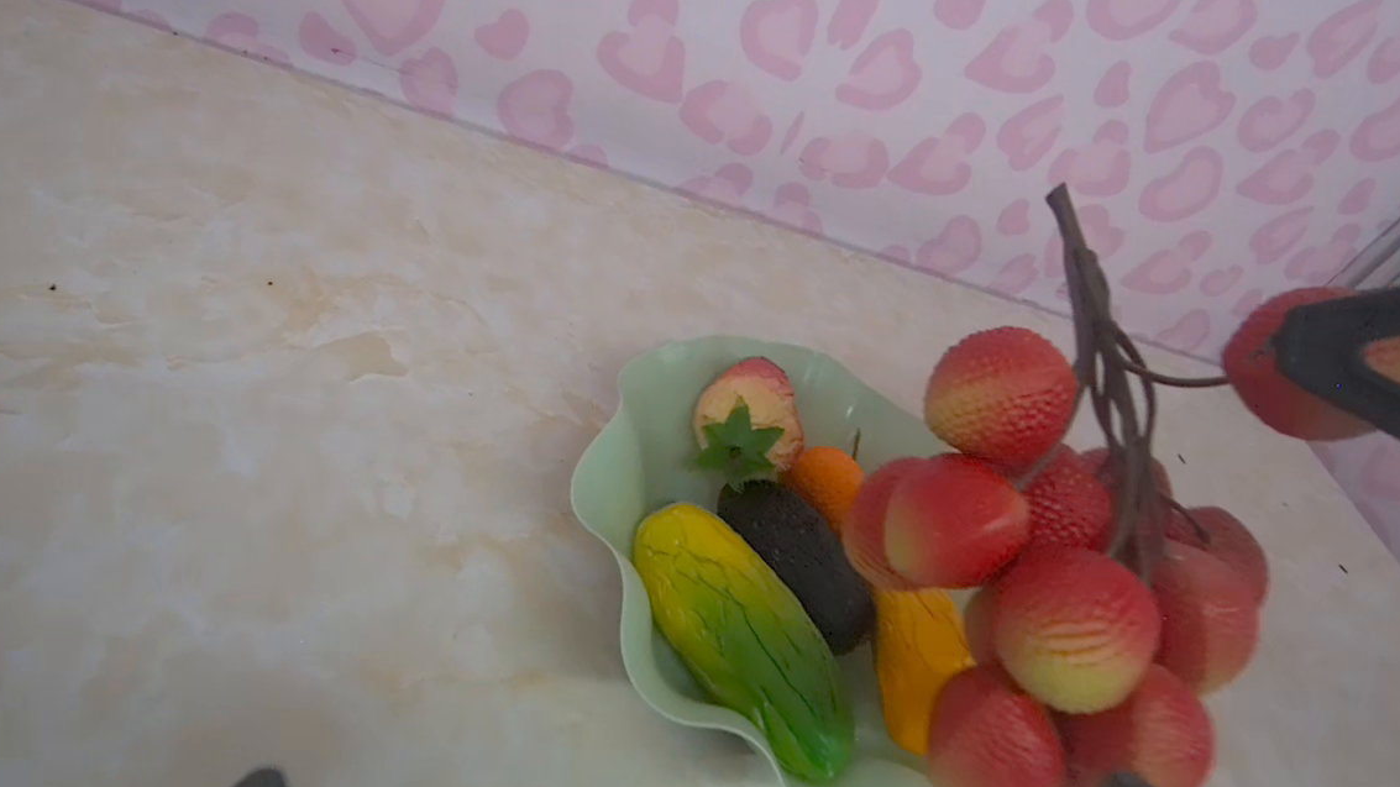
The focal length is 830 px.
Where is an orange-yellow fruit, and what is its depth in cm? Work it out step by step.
Position in the image: (1074, 619)
Opposite edges: (1027, 689), (1114, 562)
Apparent size = √((1114 − 1027)² + (689 − 562)²) = 154 px
True size ≈ 3.5 cm
Depth = focal length × true size / apparent size = 830 × 3.5 / 154 = 18.9 cm
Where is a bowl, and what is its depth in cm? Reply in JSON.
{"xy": [636, 471], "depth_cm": 37.7}
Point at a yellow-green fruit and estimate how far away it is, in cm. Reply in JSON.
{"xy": [735, 625], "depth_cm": 33.3}
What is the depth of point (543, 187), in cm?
56.8
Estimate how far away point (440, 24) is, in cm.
56.8
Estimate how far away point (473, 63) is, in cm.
58.9
